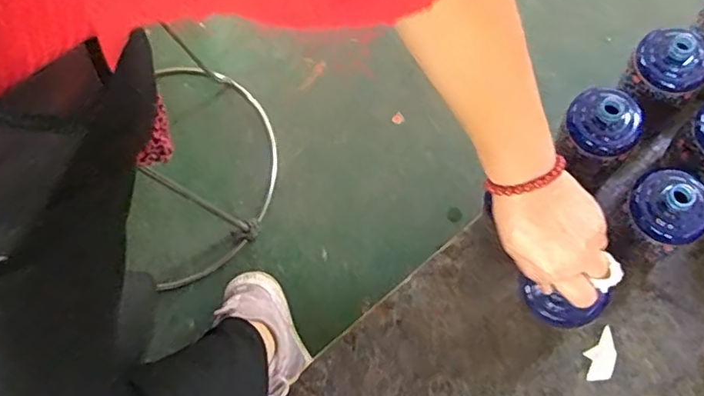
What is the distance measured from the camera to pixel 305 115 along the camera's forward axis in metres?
0.951

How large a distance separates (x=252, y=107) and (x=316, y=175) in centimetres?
16.0

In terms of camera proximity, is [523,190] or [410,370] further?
[410,370]

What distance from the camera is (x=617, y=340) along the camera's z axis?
2.249 feet

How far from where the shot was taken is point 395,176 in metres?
0.894

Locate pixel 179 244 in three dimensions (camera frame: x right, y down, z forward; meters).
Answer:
(-0.270, 0.072, 0.935)

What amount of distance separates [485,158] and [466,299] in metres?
0.333

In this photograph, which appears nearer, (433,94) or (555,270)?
(555,270)

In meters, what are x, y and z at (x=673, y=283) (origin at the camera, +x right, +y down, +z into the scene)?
(0.394, 0.105, 0.689)

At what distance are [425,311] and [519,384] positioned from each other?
142mm

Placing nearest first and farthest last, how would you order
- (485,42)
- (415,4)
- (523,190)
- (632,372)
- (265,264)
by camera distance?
1. (415,4)
2. (485,42)
3. (523,190)
4. (632,372)
5. (265,264)

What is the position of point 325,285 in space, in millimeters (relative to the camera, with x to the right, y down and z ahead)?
(-39, 130, 874)

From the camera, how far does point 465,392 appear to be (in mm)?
710

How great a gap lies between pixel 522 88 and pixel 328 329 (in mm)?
553

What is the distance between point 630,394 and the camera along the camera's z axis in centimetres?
67.0

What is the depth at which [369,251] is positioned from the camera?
0.874 m

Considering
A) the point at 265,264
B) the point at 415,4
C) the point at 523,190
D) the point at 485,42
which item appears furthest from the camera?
the point at 265,264

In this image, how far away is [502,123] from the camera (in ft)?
1.339

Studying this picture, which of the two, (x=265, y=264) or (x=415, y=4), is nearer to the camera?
(x=415, y=4)

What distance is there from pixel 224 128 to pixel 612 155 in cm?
60.5

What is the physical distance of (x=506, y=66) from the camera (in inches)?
15.04

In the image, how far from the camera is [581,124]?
608 mm

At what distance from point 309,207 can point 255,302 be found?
20.4 cm
